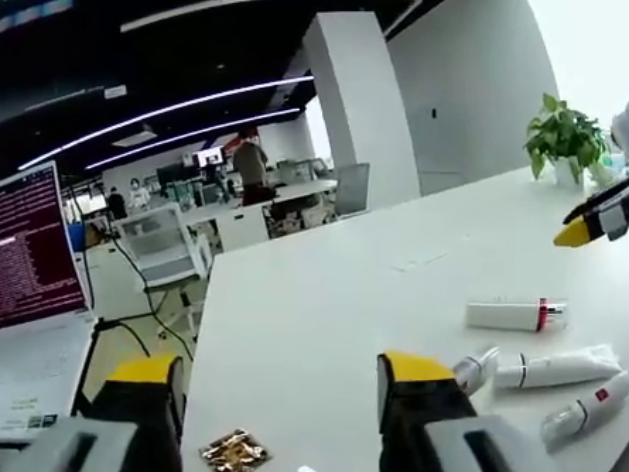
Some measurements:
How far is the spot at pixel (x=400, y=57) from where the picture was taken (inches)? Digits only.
147.3
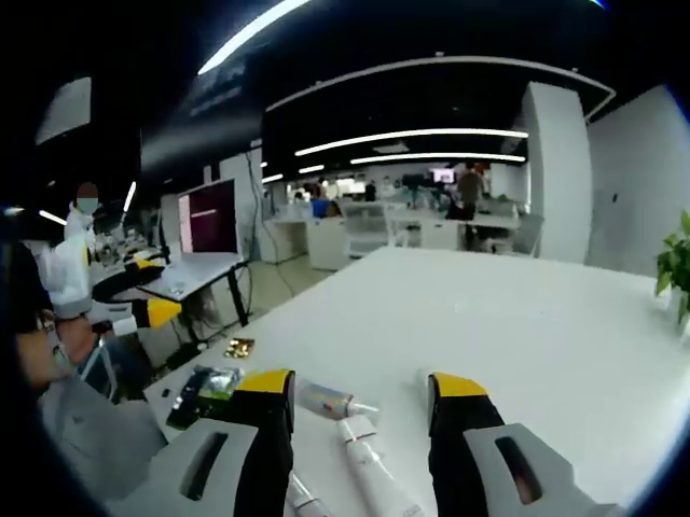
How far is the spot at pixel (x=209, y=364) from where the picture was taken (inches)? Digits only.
14.2
